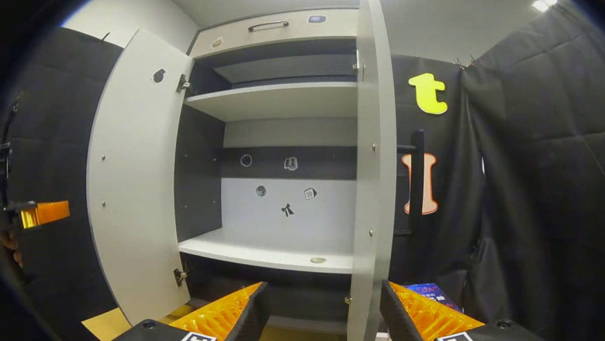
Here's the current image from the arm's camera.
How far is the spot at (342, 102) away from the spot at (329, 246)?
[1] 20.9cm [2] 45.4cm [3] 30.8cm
[2] 45.4cm
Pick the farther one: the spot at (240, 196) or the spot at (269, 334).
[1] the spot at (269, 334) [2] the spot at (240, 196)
[2] the spot at (240, 196)
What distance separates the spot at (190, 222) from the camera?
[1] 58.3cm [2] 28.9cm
[1] 58.3cm
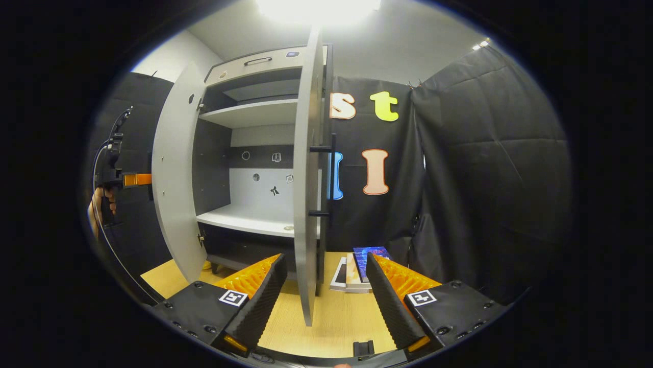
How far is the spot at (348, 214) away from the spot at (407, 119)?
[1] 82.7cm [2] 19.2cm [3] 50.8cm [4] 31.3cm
[1] 82.7cm
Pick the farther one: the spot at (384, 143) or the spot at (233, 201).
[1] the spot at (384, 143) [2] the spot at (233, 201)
[1] the spot at (384, 143)
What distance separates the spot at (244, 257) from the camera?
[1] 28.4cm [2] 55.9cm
[2] 55.9cm
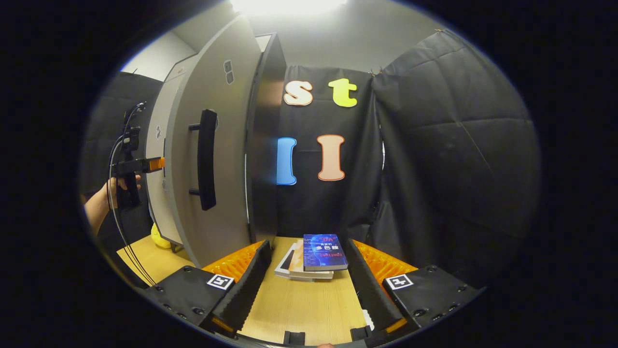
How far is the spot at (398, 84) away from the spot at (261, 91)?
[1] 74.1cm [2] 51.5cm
[1] 74.1cm
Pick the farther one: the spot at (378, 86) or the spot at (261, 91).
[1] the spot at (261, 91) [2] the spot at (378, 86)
[2] the spot at (378, 86)
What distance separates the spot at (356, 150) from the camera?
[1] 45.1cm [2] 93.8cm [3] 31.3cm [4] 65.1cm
[2] 93.8cm
